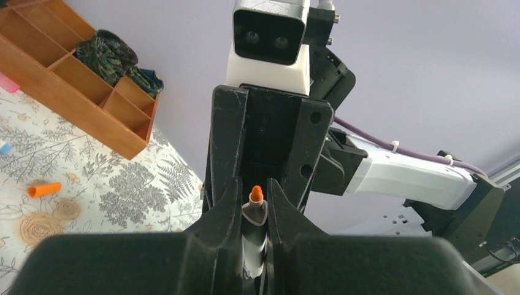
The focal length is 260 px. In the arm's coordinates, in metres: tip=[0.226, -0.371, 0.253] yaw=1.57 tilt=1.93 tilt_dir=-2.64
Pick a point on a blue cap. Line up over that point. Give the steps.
Blue cap: at (6, 147)
Going straight down, the gripper lands: below the picture
Gap right in the picture ≈ -0.161 m
Gap up in the picture ≈ 0.144 m
Picture right, in the arm's axes = (cos(yaw), sin(yaw)) = (cos(1.57), sin(1.57)) = (0.001, 1.000)
Picture up, in the arm's axes = (-sin(yaw), cos(yaw)) = (-1.000, 0.001)
Move = gap right × picture right + gap up × picture up = -0.161 × (0.001, 1.000) + 0.144 × (-1.000, 0.001) = (-0.144, -0.161) m
Target = tip + move = (0.226, -0.371) + (-0.144, -0.161) = (0.082, -0.532) m
Distance to move = √((-0.144)² + (-0.161)²) = 0.216 m
Already lined up (within 0.02 m)? 0.216 ≥ 0.02, so no
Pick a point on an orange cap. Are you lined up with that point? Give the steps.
Orange cap: at (37, 190)
Going straight down, the gripper lands: below the picture
Gap right in the picture ≈ -0.103 m
Gap up in the picture ≈ 0.126 m
Picture right, in the arm's axes = (cos(yaw), sin(yaw)) = (cos(1.57), sin(1.57)) = (0.001, 1.000)
Picture up, in the arm's axes = (-sin(yaw), cos(yaw)) = (-1.000, 0.001)
Move = gap right × picture right + gap up × picture up = -0.103 × (0.001, 1.000) + 0.126 × (-1.000, 0.001) = (-0.126, -0.103) m
Target = tip + move = (0.226, -0.371) + (-0.126, -0.103) = (0.100, -0.474) m
Distance to move = √((-0.126)² + (-0.103)²) = 0.163 m
Lined up (within 0.02 m)? 0.163 ≥ 0.02, so no
